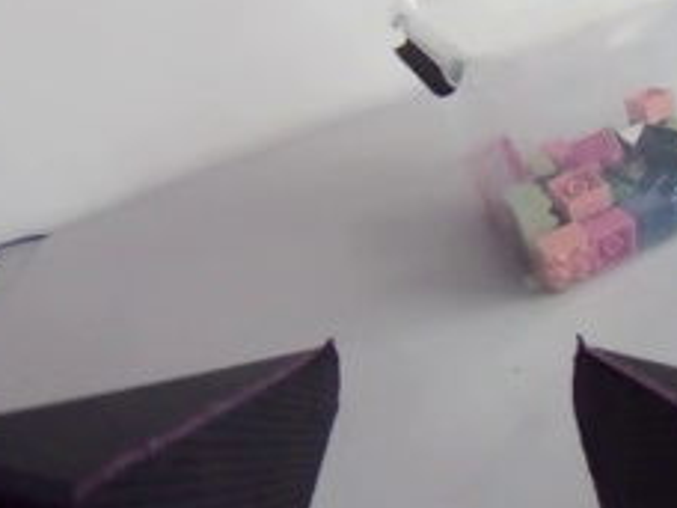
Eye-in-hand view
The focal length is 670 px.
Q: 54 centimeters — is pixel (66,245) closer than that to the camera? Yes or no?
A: no
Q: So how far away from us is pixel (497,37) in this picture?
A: 46.8 centimeters
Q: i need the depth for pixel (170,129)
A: 75.0 centimeters
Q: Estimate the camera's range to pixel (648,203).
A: 38.9 centimeters
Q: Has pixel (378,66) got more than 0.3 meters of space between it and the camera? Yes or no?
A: yes
